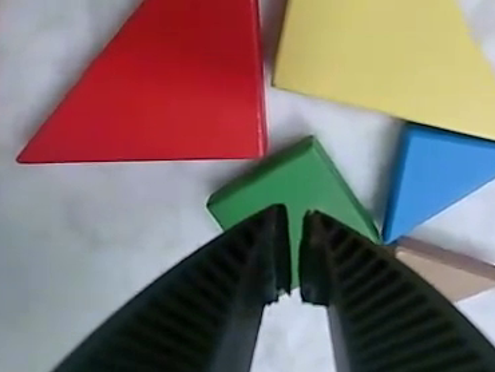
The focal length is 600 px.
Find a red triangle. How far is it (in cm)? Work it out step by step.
Position in the image: (174, 91)
Edge pixels: (128, 18), (266, 131)
Size in the image = √((266 − 128)² + (131 − 18)²) = 178 px
True size ≈ 4.4 cm
Distance = focal length × true size / size in the image = 600 × 4.4 / 178 = 14.8 cm
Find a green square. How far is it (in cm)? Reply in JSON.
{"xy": [299, 178], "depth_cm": 16.0}
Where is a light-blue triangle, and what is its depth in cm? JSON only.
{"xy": [442, 165], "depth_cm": 15.9}
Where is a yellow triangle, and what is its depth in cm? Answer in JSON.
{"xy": [376, 35], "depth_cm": 14.8}
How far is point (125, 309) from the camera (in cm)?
9.6
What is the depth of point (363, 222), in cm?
16.5
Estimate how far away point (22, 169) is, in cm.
17.0
